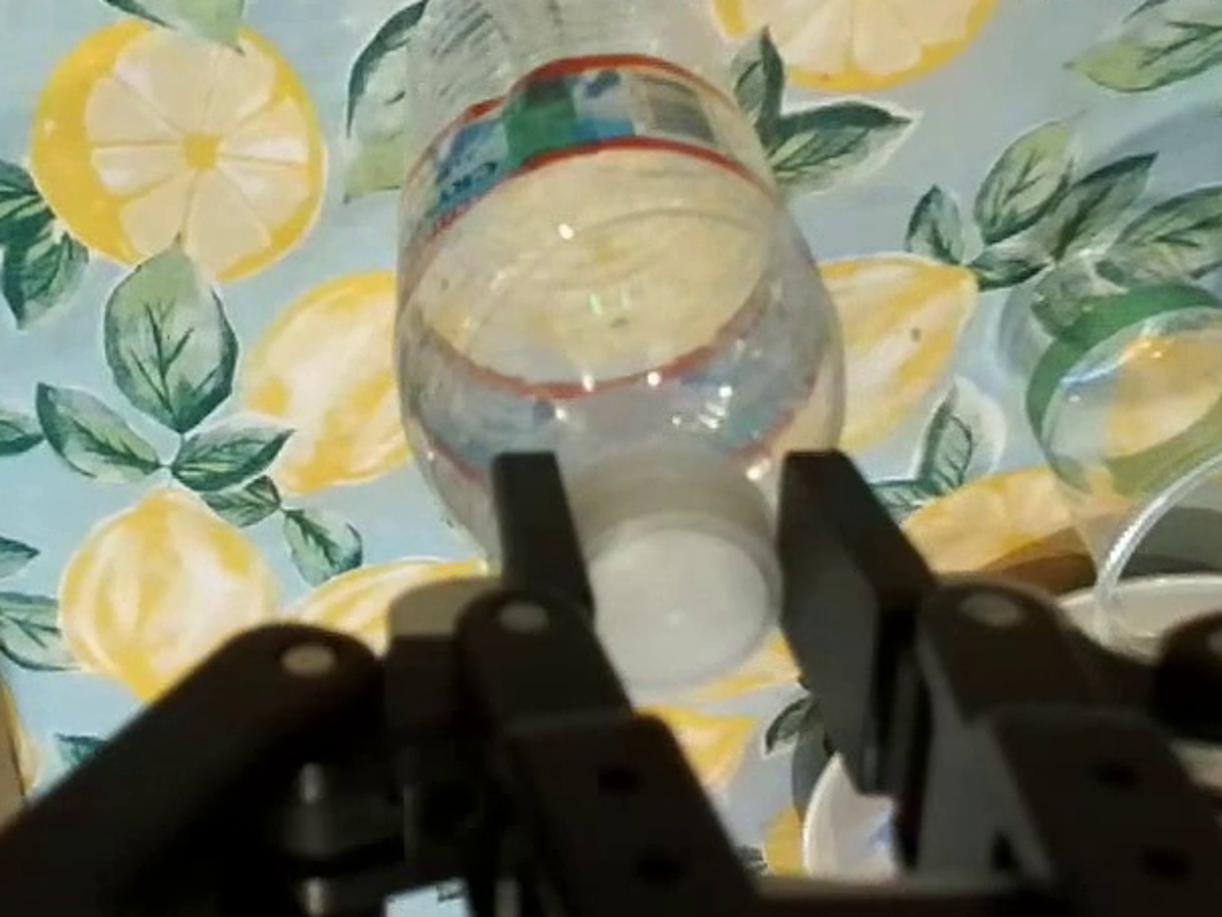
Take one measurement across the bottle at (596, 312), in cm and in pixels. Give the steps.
True span ≈ 5.9 cm
Endpoints: (400, 395), (795, 230)
Apparent span = √((795 − 400)² + (395 − 230)²) = 428 px
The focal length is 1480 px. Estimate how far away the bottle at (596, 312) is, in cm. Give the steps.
Distance = focal length × true span / apparent span = 1480 × 5.9 / 428 = 20.4 cm
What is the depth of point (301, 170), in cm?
39.0
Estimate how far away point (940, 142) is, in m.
0.41
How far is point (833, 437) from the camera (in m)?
0.20
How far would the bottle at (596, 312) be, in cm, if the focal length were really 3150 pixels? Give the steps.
Distance = focal length × true span / apparent span = 3150 × 5.9 / 428 = 43.4 cm
